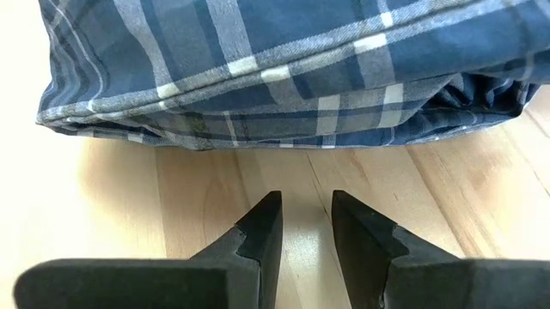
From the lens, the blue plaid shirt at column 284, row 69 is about 0.06 metres away.
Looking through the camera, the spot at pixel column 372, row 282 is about 0.07 metres away.
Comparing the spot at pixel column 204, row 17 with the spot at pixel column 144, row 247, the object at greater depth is the spot at pixel column 144, row 247.
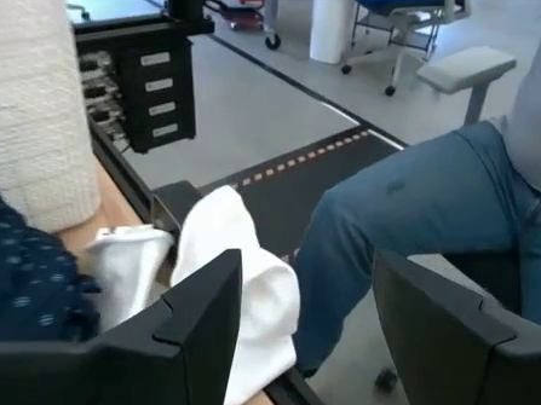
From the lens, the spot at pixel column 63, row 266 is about 0.20 metres away.
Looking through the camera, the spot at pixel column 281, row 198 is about 1.67 metres away.
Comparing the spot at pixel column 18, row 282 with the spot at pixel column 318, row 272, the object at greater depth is the spot at pixel column 318, row 272.
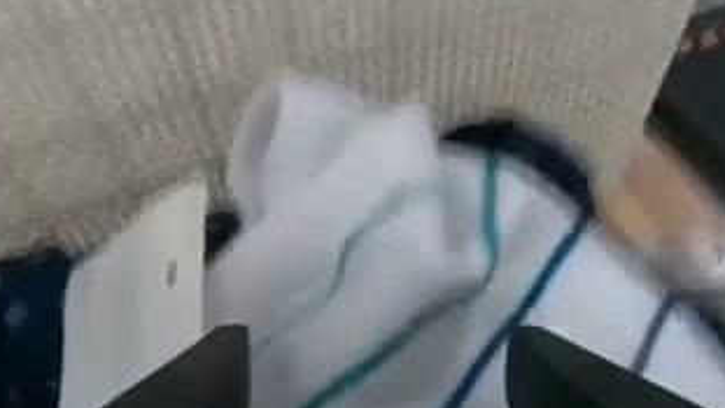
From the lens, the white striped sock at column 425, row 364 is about 0.12 metres away.
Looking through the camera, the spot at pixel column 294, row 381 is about 0.11 metres away.
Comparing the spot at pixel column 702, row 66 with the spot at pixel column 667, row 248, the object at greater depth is the spot at pixel column 702, row 66.
